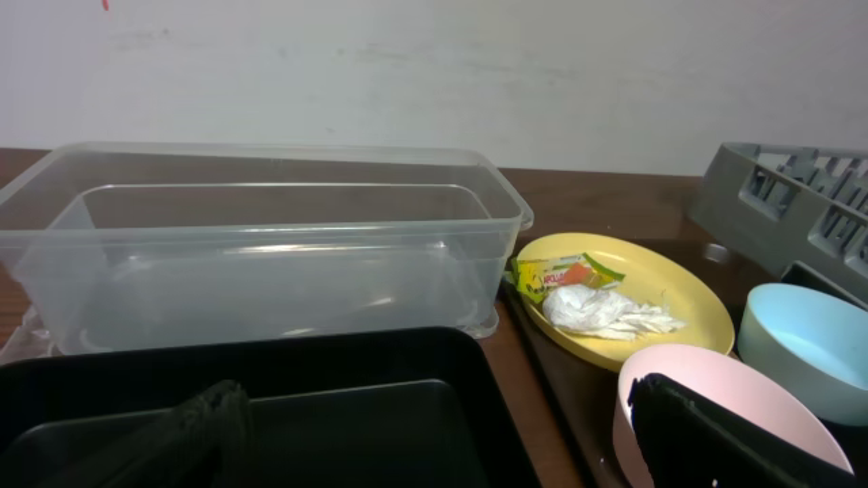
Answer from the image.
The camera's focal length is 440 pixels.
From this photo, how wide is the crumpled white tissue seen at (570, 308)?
around 3.6 cm
